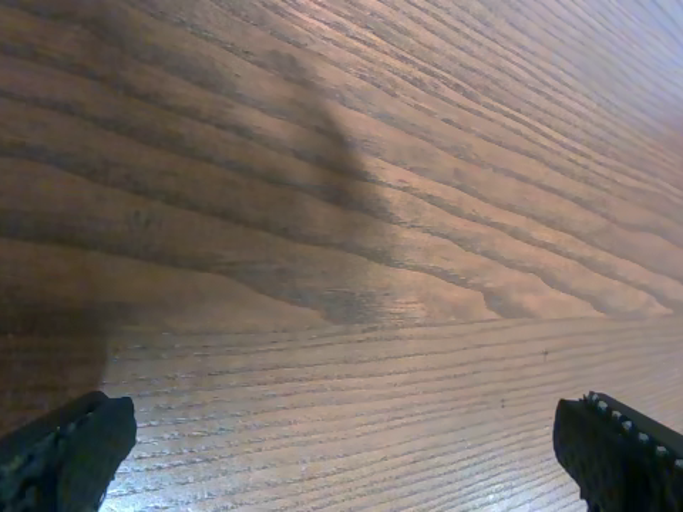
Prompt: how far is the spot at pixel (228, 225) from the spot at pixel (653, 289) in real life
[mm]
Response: About 290 millimetres.

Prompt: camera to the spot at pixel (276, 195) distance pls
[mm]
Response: About 136 millimetres.

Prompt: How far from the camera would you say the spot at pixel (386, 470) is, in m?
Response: About 0.16 metres.

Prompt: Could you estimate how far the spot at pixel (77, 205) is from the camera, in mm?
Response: About 106 millimetres.

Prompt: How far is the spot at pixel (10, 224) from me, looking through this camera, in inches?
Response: About 4 inches.

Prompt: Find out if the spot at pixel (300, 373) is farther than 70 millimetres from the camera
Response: Yes.

